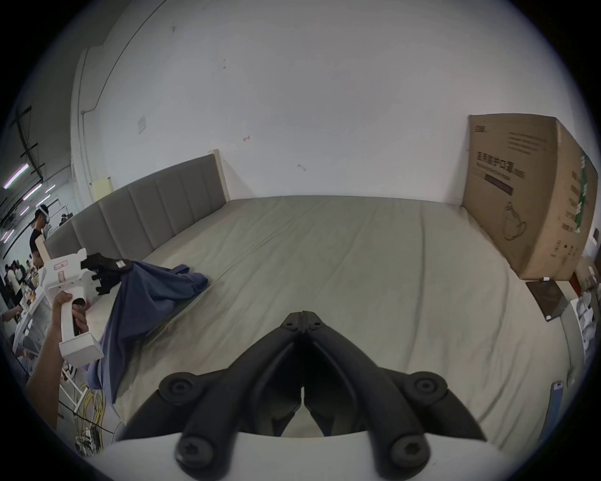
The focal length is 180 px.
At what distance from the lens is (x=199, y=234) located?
0.773m

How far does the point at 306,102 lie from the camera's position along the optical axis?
29.30 inches

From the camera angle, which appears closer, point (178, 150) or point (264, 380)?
point (264, 380)

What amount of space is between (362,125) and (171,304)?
3.417 feet

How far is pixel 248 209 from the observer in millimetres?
951

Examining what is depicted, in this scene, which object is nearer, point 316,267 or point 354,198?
point 316,267

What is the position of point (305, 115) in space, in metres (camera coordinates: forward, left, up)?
(0.789, -0.025, 0.663)

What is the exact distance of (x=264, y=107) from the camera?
0.817 m

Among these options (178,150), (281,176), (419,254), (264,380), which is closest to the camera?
(264,380)

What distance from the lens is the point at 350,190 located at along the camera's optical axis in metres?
0.937

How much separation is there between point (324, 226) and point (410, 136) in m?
0.652

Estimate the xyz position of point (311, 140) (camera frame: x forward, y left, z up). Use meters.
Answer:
(0.858, -0.059, 0.540)

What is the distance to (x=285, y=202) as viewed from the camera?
96.2 centimetres

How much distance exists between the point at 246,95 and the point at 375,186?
0.928m

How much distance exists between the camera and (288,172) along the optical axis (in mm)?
1002

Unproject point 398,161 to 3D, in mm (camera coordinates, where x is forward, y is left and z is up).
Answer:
(762, -499, 406)

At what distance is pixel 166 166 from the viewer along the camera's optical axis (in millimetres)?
1303

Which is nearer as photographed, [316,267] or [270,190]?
[316,267]

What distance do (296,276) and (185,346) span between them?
324mm

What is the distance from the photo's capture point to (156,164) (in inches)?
53.01

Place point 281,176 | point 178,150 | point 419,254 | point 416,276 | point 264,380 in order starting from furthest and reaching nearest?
point 178,150 → point 281,176 → point 419,254 → point 416,276 → point 264,380

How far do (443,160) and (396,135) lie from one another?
285 millimetres

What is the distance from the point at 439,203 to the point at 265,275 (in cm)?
93.2
